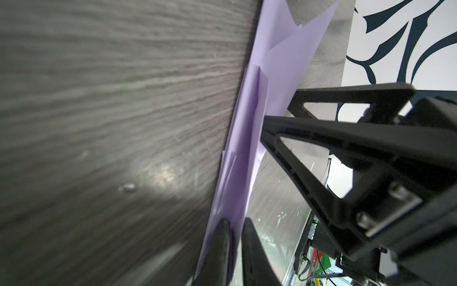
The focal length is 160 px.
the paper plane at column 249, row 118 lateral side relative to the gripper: right
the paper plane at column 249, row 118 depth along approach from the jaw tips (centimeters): 2.7
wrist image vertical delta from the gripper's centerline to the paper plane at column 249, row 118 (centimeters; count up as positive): +5.5
